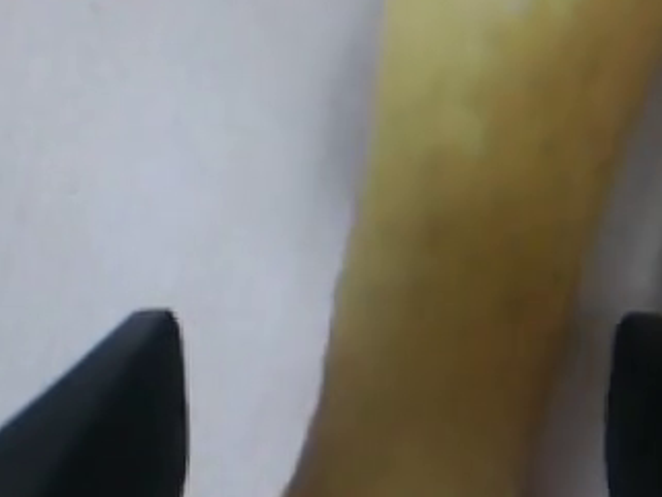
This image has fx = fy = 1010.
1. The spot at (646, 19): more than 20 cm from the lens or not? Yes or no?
no
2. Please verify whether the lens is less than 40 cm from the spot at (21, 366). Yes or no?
yes
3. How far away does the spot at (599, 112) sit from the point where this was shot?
approx. 9.7 cm
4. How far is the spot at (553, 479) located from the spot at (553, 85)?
approx. 7.0 cm
